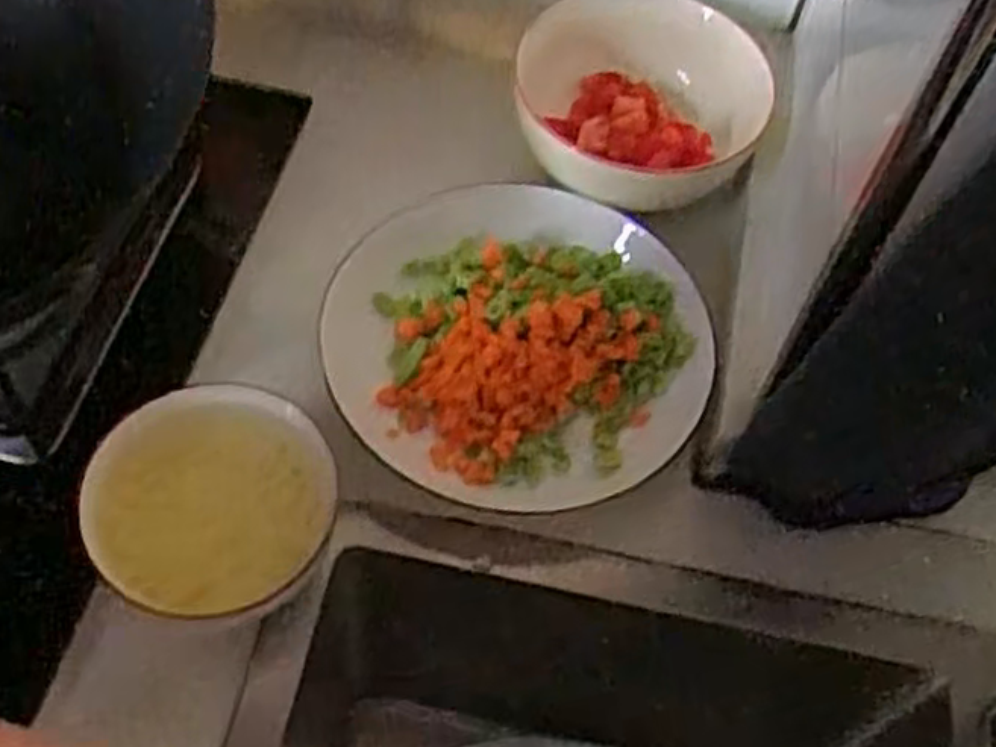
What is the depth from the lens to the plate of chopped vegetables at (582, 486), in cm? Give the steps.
Opposite edges: (320, 348), (716, 348)
Actual size parallel to the image plane ≈ 21.6 cm
Size in pixels = 716 - 320 = 396 px
Focal length ≈ 1090 px
Distance = focal length × actual size / size in pixels = 1090 × 21.6 / 396 = 59.5 cm
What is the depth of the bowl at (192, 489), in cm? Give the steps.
Opposite edges: (78, 502), (338, 502)
Actual size parallel to the image plane ≈ 12.0 cm
Size in pixels = 338 - 78 = 260 px
Distance = focal length × actual size / size in pixels = 1090 × 12.0 / 260 = 50.3 cm
